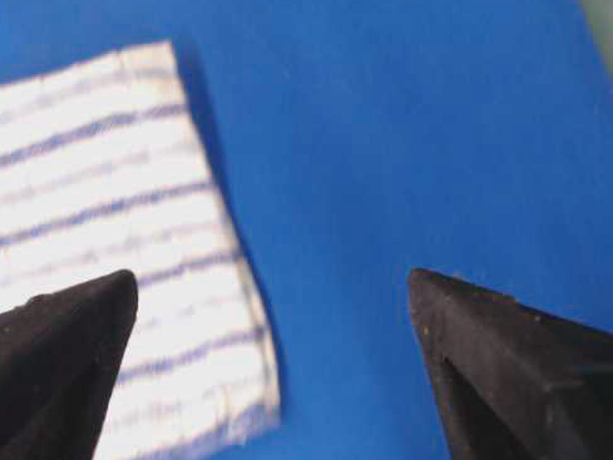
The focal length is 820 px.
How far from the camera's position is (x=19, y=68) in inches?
11.24

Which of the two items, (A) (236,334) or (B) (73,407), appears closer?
(B) (73,407)

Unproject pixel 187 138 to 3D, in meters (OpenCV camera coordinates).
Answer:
(-0.040, -0.031, 0.272)

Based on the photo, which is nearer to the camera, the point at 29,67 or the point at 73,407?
the point at 73,407

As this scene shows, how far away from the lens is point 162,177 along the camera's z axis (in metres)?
0.269

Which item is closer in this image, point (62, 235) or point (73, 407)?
point (73, 407)

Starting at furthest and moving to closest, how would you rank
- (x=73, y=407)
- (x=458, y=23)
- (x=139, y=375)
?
(x=458, y=23), (x=139, y=375), (x=73, y=407)

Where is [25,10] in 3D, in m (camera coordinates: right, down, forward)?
(-0.101, -0.079, 0.293)

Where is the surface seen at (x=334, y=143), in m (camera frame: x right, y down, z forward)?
(0.010, -0.030, 0.286)

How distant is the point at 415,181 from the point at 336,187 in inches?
1.09

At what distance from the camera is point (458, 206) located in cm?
28.3

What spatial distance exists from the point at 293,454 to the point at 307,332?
1.53 inches

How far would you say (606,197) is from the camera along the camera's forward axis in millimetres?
289

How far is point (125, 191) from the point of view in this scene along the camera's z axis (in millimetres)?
267

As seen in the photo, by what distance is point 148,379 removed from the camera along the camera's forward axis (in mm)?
252

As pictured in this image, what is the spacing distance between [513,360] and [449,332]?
3.2 centimetres

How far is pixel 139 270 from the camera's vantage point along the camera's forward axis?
0.857 ft

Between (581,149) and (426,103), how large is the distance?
0.057 metres

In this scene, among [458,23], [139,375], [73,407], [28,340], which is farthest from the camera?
[458,23]

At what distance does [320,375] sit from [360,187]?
0.218 ft

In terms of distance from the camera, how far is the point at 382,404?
26.0cm

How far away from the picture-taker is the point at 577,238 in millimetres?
283
